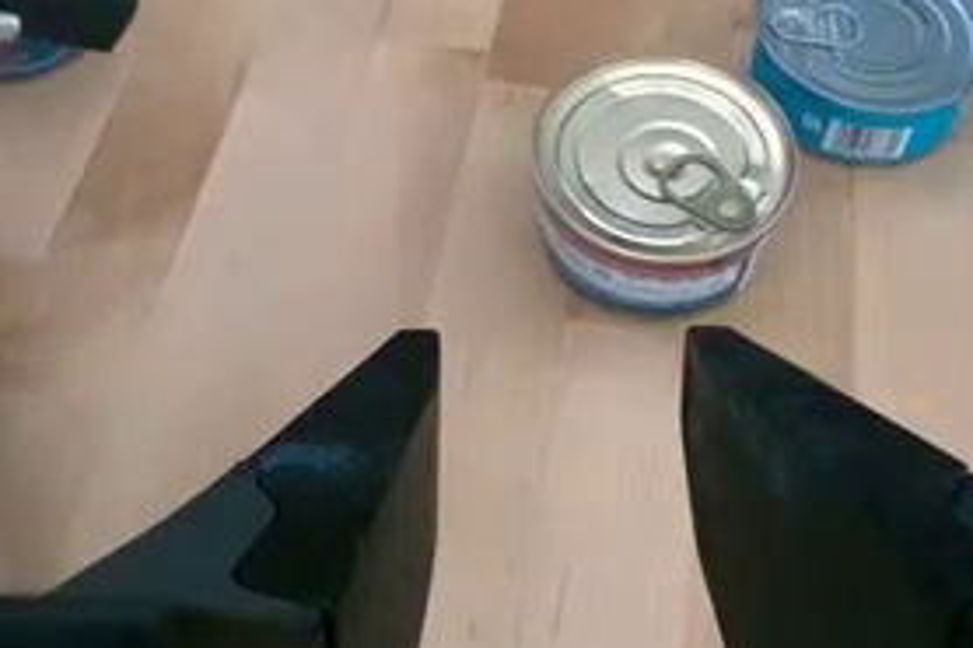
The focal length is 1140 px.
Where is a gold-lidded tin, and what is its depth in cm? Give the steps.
Pixel: (663, 180)
Edges: (537, 187), (792, 187)
Span in pixels = 792 - 537 = 255 px
Real span ≈ 8.1 cm
Depth = focal length * real span / span in pixels = 1140 * 8.1 / 255 = 36.2 cm
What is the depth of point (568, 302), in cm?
38.5
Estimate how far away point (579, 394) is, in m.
0.366
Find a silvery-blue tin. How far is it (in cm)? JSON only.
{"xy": [873, 50], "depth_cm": 40.4}
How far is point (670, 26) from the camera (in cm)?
45.5
